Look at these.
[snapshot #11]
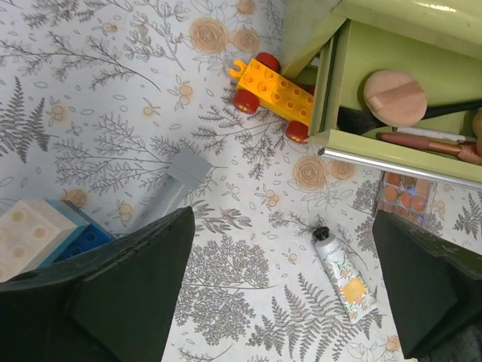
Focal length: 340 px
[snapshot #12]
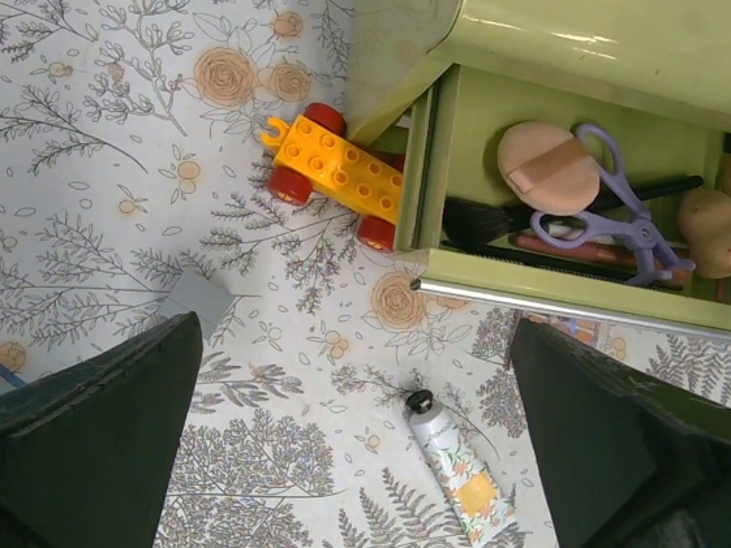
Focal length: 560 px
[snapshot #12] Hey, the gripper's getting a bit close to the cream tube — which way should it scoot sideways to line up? Right.
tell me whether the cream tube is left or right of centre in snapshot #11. Right.
